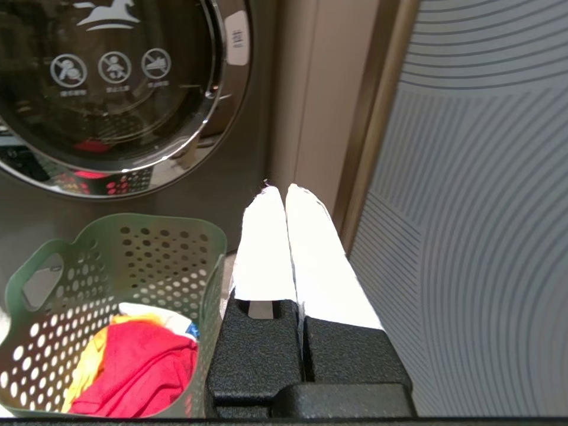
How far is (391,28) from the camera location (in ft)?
1.680

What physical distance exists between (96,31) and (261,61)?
0.320 metres

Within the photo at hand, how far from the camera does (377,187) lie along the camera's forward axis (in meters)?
0.630

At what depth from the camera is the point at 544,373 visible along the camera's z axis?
44.2 cm

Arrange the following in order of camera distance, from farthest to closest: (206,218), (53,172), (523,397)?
1. (206,218)
2. (53,172)
3. (523,397)

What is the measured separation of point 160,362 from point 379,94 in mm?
596

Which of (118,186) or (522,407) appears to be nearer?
(522,407)

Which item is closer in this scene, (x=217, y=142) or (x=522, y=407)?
(x=522, y=407)

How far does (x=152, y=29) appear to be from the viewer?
651mm

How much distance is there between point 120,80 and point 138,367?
52.2 centimetres

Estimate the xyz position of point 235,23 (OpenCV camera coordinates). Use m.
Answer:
(-0.093, -0.354, 0.706)

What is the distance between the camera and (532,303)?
1.423ft

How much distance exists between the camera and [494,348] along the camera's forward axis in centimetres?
49.3

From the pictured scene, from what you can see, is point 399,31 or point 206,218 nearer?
point 399,31

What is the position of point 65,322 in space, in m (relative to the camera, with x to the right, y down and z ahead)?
(-0.378, 0.189, 0.628)

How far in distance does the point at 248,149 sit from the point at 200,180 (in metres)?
0.135

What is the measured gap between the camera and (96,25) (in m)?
0.601

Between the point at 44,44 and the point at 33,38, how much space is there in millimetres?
17

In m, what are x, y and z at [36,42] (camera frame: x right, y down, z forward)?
(-0.392, -0.270, 0.571)

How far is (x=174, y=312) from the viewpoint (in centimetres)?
84.7

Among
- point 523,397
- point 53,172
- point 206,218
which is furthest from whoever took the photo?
point 206,218

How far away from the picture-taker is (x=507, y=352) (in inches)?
18.86

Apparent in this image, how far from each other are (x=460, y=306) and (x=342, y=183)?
0.256 m
